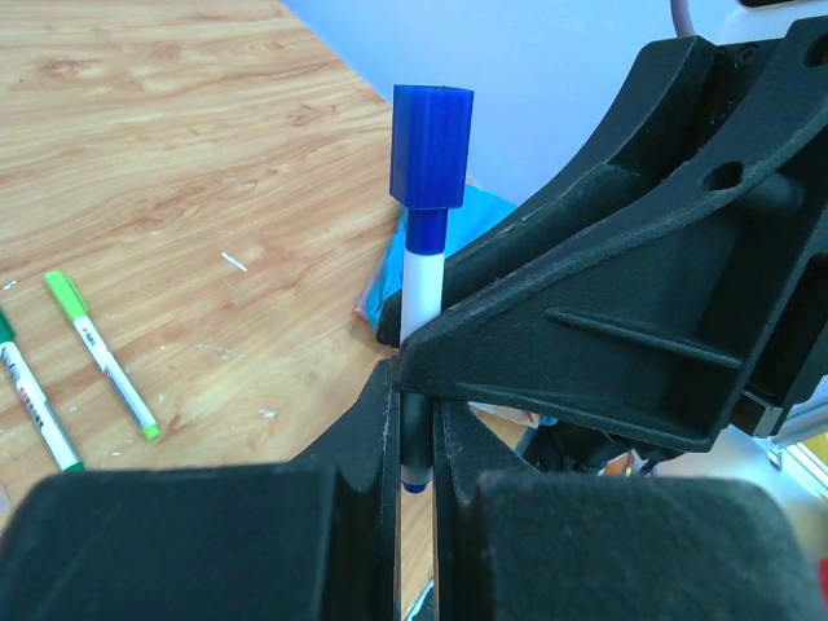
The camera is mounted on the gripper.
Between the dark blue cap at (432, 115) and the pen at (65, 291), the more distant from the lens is the pen.
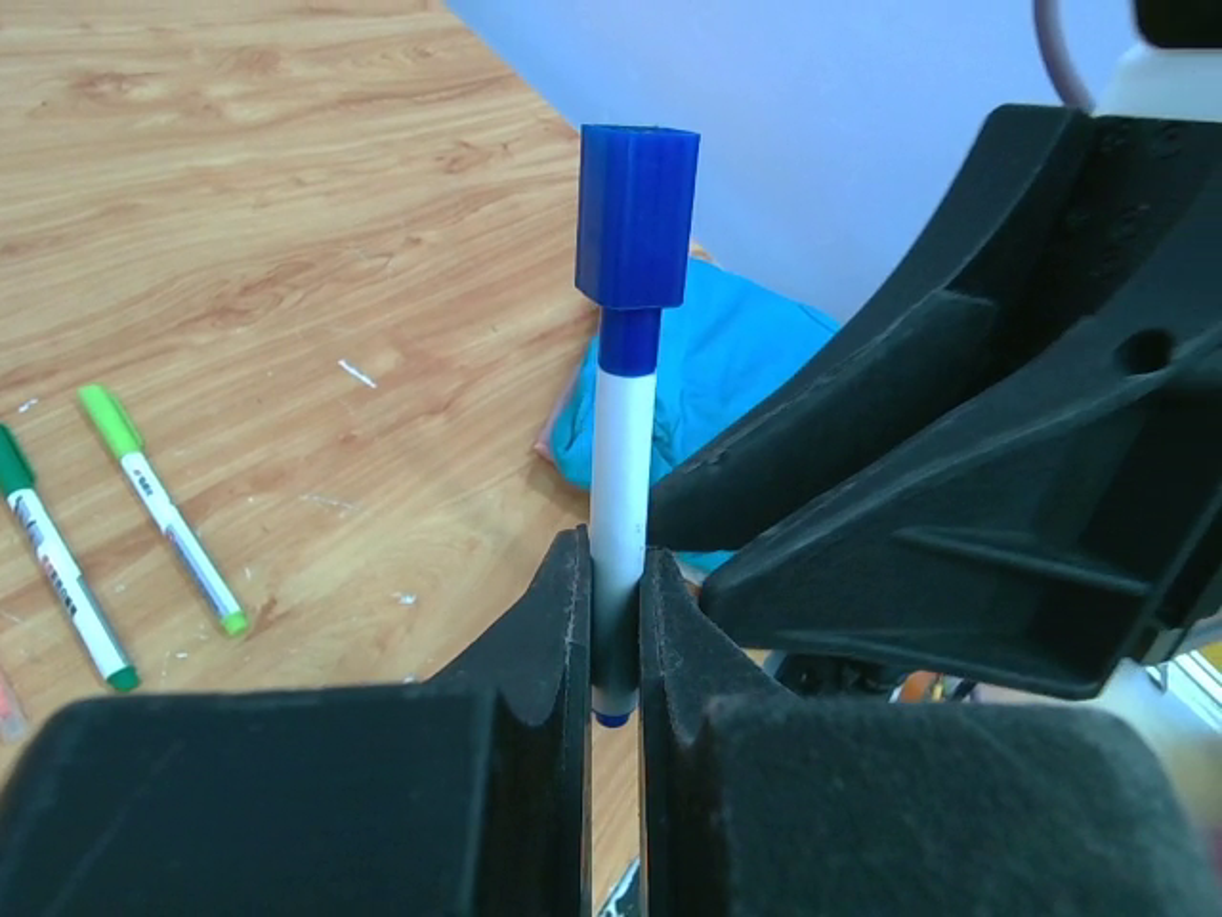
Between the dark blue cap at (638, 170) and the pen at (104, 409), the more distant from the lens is the pen.
